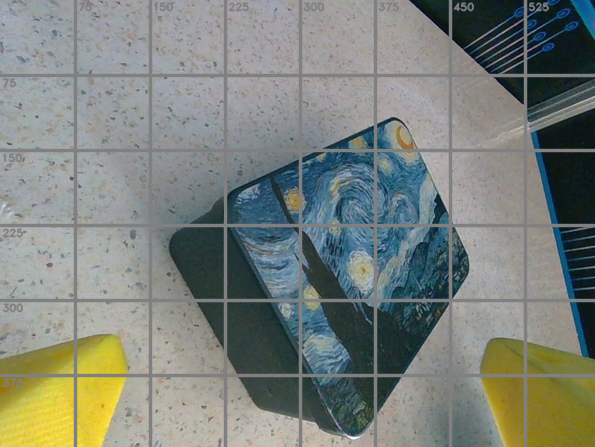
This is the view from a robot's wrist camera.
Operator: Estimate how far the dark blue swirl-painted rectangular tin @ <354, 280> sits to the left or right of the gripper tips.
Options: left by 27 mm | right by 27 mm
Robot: right by 27 mm
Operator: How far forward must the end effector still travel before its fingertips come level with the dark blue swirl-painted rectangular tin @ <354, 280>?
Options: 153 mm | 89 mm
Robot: 89 mm
